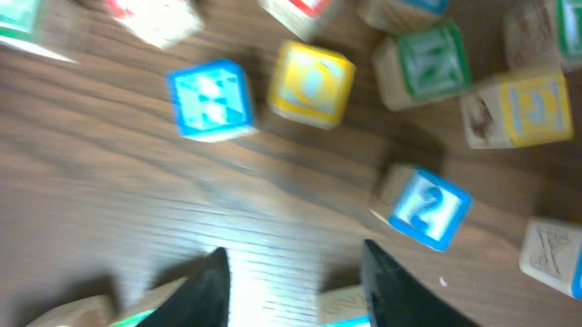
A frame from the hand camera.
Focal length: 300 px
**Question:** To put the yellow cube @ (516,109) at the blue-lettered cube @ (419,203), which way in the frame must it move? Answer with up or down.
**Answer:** down

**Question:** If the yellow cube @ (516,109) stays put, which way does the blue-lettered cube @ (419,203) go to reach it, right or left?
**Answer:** right

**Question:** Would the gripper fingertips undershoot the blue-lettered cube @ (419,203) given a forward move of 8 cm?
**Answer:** no

